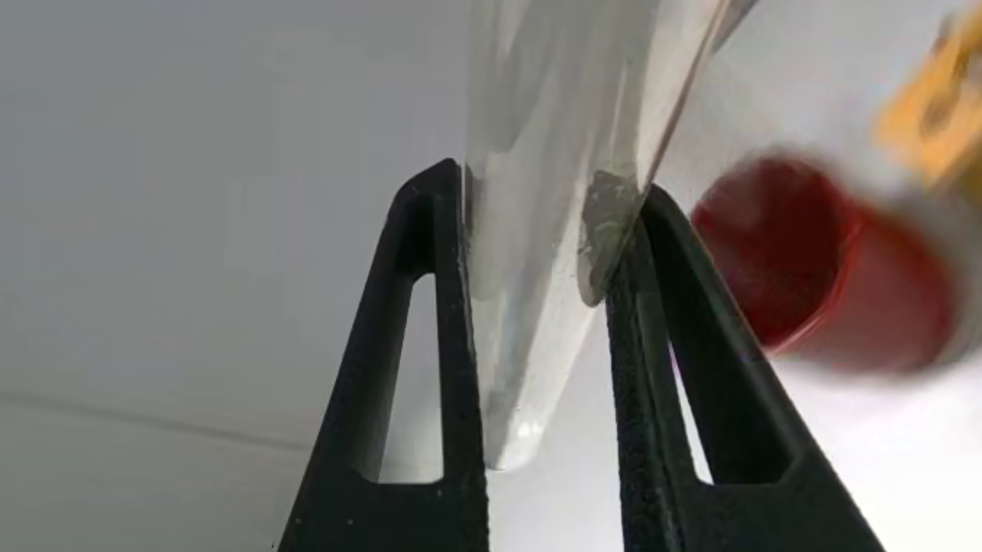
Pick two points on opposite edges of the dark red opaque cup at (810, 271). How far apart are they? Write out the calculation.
Actual size: about 11.3 cm
Opposite edges: (701, 200), (939, 355)
Apparent size = sqrt((939 - 701)^2 + (355 - 200)^2) = 284 px
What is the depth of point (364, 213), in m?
0.551
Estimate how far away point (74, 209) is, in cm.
50.2
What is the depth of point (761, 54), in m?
0.499
